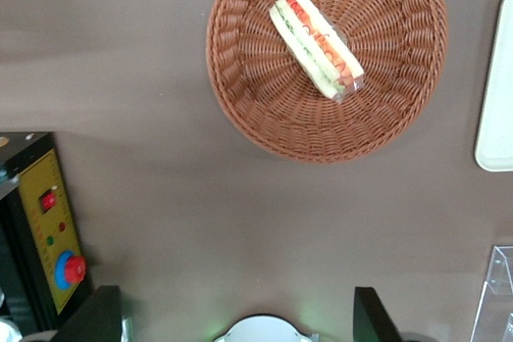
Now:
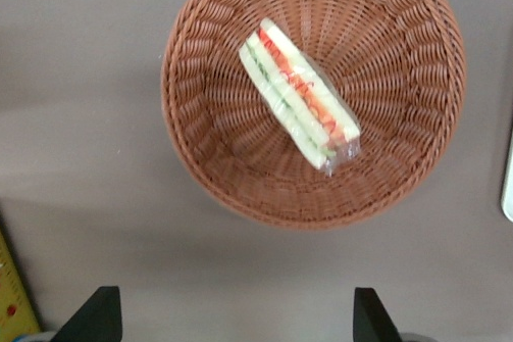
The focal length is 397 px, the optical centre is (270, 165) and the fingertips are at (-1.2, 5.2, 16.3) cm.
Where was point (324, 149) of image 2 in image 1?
[336, 83]
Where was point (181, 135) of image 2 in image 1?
[219, 76]
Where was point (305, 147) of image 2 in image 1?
[321, 82]
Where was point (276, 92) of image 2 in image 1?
[299, 42]
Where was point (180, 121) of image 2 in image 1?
[219, 65]
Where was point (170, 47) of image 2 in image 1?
[217, 3]
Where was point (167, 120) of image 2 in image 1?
[209, 63]
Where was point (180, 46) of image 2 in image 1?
[224, 3]
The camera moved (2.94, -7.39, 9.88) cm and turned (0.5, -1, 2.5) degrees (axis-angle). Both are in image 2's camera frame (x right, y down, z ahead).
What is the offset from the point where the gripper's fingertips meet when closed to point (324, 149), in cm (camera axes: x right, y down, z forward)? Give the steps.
In image 1: (336, 83)
Lens distortion: small
Without the rotation = (336, 83) rotated by (-0.5, 1, -2.5) degrees = (339, 83)
Parallax in y = 83 - 149 = -66 px
Pixels from centre = 83 - 165 = -82 px
Depth = (focal length * move down - pixels from centre * move ahead) / parallax = (397 * (-7.39) - (-82) * 9.88) / (-66) = (-2933.83 - (-810.16)) / (-66) = -2123.67 / (-66) = 32.2 cm
Right of the camera = (x - centre x) * depth / focal length = (324 - 270) * 32.2 / 397 = 4.4 cm
Down from the camera = (y - centre y) * depth / focal length = (149 - 165) * 32.2 / 397 = -1.3 cm
Offset = (right, down, depth) - fingertips = (4.4, -1.3, 32.2) - (-1.2, 5.2, 16.3) = (5.6, -6.5, 15.9) cm
Between the fingers? no
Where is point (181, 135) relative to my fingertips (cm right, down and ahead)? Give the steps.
In image 1: (219, 76)
Lens distortion: small
Without the rotation = (219, 76) rotated by (-0.5, 1, -2.5) degrees = (222, 82)
Parallax in y = 82 - 135 = -53 px
Pixels from centre = 82 - 165 = -83 px
Depth = (focal length * move down - pixels from centre * move ahead) / parallax = (397 * (-7.39) - (-83) * 9.88) / (-53) = (-2933.83 - (-820.04)) / (-53) = -2113.79 / (-53) = 39.9 cm
Right of the camera = (x - centre x) * depth / focal length = (181 - 270) * 39.9 / 397 = -8.9 cm
Down from the camera = (y - centre y) * depth / focal length = (135 - 165) * 39.9 / 397 = -3.0 cm
Offset = (right, down, depth) - fingertips = (-8.9, -3.0, 39.9) - (-1.2, 5.2, 16.3) = (-7.7, -8.2, 23.6) cm
Between the fingers? no
